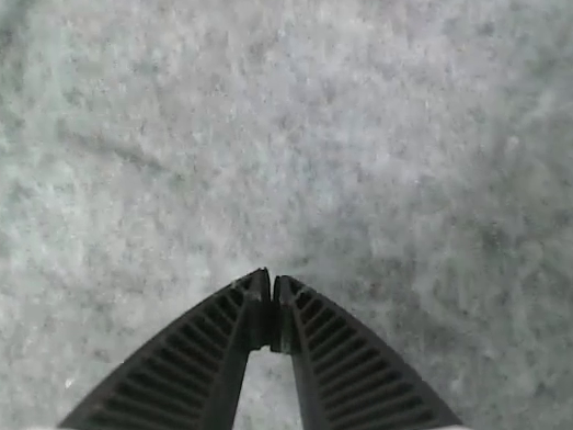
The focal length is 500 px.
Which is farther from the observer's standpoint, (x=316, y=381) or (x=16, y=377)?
(x=16, y=377)

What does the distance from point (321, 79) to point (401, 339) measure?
0.276ft

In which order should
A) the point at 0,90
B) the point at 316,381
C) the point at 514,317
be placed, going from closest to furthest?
the point at 316,381, the point at 514,317, the point at 0,90

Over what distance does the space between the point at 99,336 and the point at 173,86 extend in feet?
0.28

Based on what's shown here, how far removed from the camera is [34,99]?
0.568 feet

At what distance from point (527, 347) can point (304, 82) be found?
0.339ft

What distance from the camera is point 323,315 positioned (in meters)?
0.11

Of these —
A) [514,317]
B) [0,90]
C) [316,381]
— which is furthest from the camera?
[0,90]

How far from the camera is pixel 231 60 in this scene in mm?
164

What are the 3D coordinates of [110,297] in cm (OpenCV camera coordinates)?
(-5.7, 2.6, 16.2)

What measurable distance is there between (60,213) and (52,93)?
42 mm

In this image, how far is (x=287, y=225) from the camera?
0.16 metres

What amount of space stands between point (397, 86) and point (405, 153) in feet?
0.07

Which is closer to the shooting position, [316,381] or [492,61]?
[316,381]

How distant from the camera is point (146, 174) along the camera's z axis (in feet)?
0.54

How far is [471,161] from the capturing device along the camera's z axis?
5.89 inches

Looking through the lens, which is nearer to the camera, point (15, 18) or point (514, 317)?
point (514, 317)

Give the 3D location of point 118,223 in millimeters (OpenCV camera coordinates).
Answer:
(-55, 3, 164)

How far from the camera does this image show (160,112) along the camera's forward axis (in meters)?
0.17

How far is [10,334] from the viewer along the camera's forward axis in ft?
0.54

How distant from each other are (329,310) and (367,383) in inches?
0.95

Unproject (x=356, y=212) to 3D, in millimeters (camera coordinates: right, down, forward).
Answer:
(22, -1, 153)

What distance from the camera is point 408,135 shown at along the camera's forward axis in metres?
0.15
